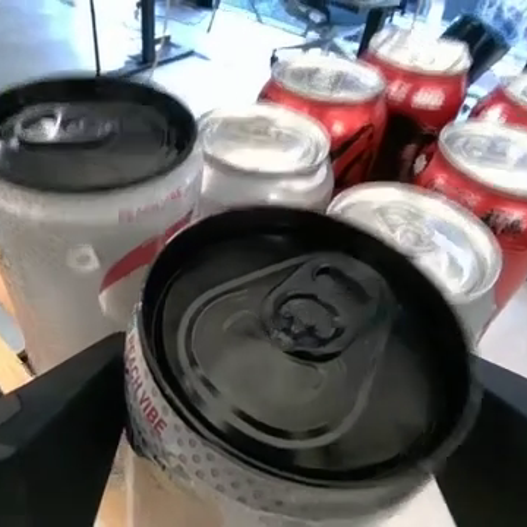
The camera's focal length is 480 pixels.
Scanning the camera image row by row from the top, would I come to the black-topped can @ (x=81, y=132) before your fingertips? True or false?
true

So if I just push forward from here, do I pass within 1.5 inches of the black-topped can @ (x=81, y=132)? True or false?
false

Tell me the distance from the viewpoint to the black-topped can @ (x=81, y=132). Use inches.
4.3 inches

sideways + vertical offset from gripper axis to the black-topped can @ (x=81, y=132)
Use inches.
left by 1.6 inches, then up by 1.9 inches

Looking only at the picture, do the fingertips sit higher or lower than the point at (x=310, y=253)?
lower

